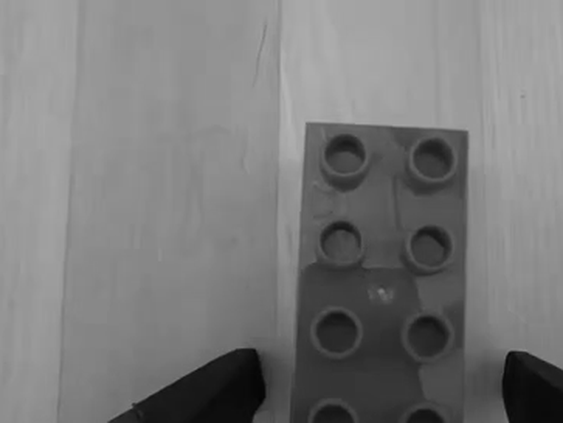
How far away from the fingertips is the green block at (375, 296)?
around 2.4 cm

